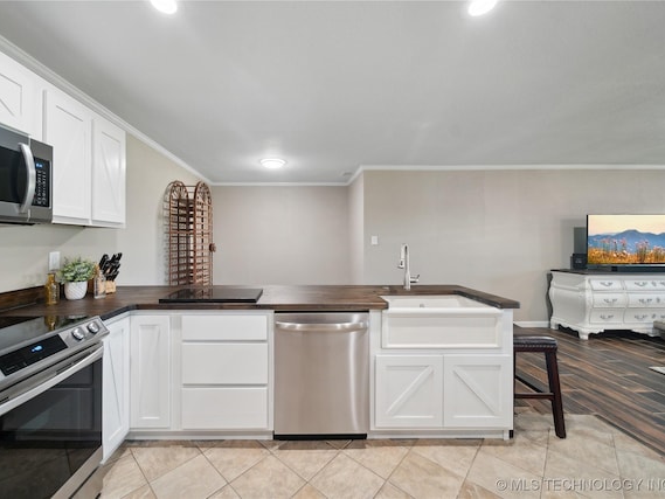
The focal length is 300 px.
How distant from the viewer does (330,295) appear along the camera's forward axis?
7.27 ft

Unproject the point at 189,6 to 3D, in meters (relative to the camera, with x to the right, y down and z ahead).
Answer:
(-0.68, -1.16, 1.45)

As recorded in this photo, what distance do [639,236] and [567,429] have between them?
12.0 ft

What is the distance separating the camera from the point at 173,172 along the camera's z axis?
3938 millimetres

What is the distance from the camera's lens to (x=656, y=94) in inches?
92.5

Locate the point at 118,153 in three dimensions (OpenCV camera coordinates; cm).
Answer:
(-159, -71, 228)

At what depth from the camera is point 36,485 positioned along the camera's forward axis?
114 cm

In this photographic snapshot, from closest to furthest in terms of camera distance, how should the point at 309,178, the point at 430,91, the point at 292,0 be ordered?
1. the point at 292,0
2. the point at 430,91
3. the point at 309,178

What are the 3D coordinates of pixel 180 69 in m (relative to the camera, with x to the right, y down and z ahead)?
(-0.98, -1.16, 1.96)

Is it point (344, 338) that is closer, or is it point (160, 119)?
point (344, 338)

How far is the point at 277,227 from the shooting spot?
18.5 feet

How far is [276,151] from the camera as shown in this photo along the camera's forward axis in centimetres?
369

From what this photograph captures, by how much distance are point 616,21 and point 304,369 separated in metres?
2.58

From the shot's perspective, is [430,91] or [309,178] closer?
[430,91]

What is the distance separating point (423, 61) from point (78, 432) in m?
2.66

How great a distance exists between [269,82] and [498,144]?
2706 millimetres

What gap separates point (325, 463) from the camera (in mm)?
1746

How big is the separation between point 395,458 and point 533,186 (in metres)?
4.28

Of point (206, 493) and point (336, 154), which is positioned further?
point (336, 154)

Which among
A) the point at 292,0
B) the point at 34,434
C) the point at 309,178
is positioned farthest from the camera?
the point at 309,178

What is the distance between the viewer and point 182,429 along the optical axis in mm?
1918

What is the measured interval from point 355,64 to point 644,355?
434cm

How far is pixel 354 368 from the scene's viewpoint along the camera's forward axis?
1904 mm
